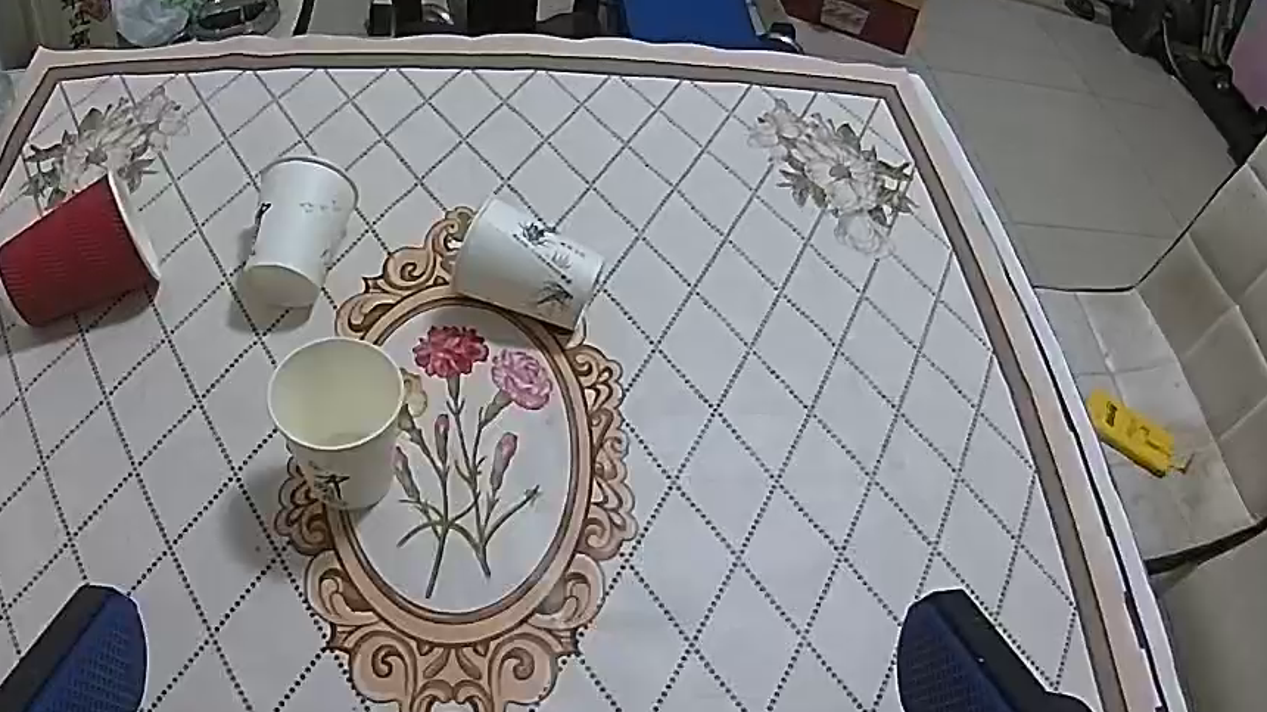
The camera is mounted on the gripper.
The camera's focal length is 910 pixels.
Q1. What is the true 3D distance from the red cup @ 80,255 to the white printed cup @ 513,261?
A1. Around 30cm.

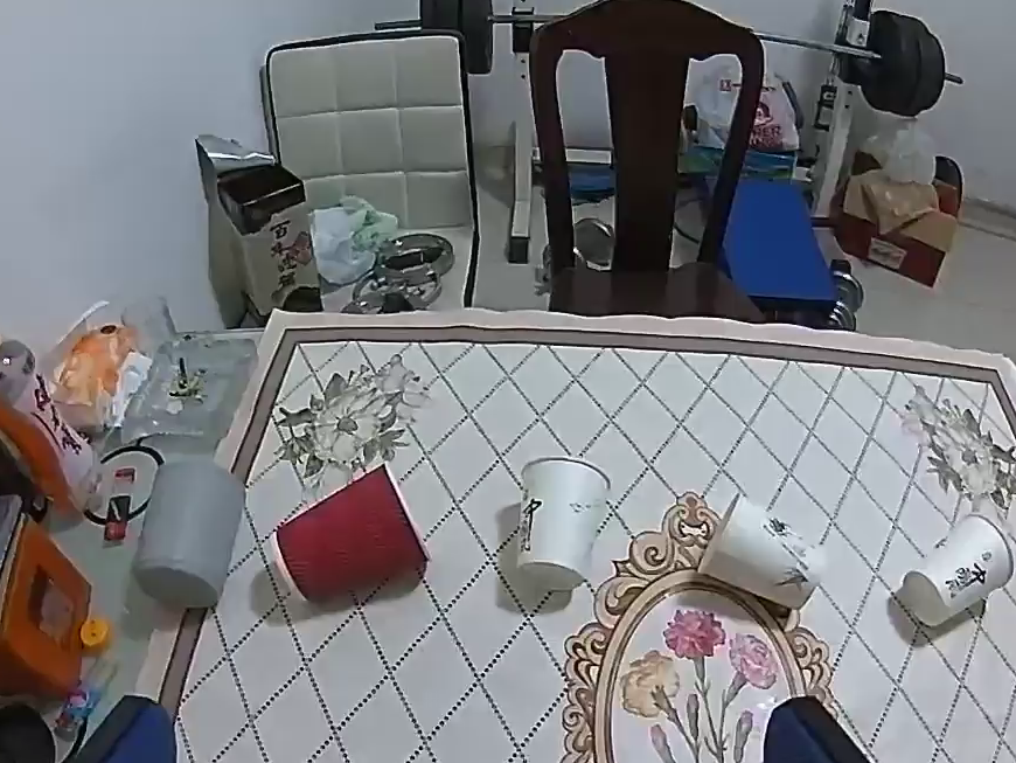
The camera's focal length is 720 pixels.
Q2. What is the true 3D distance from the white cup @ 754,549 to the printed cup @ 969,566?
A2. Around 20cm.

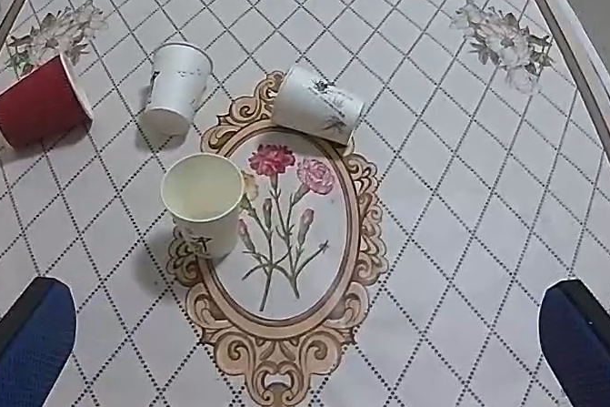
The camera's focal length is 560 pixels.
Q3. What is the true 3D distance from the white printed cup @ 312,106 to the red cup @ 45,101?
A3. Around 30cm.

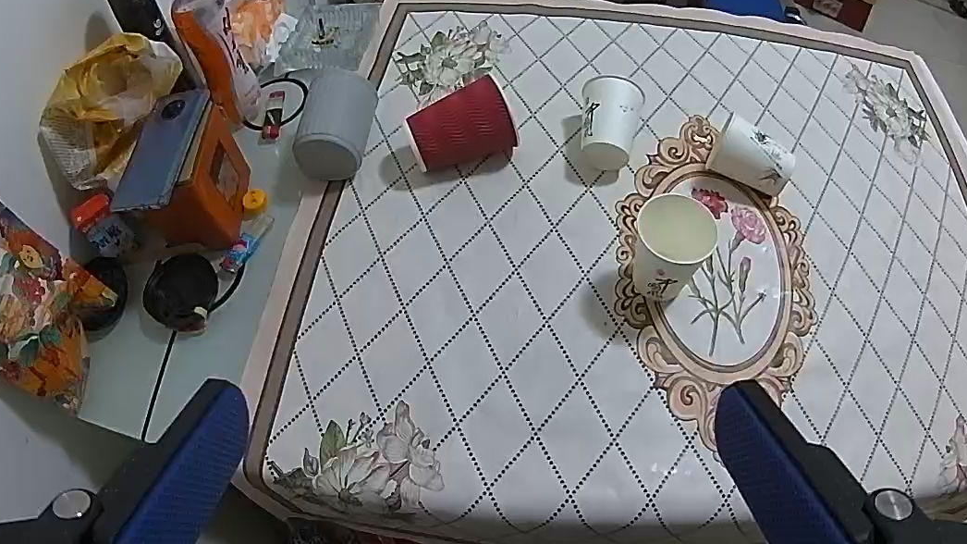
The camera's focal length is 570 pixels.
Q4. What is the true 3D distance from the red ribbed cup @ 471,126 to the white printed cup @ 743,154?
A4. Around 30cm.

